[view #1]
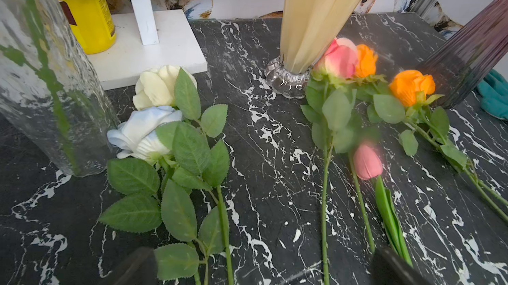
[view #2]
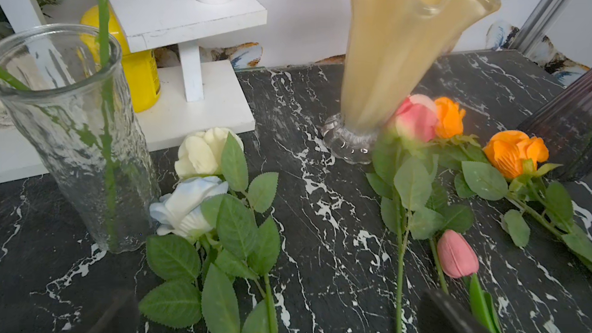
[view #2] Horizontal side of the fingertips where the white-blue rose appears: left
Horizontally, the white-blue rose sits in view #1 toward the left.
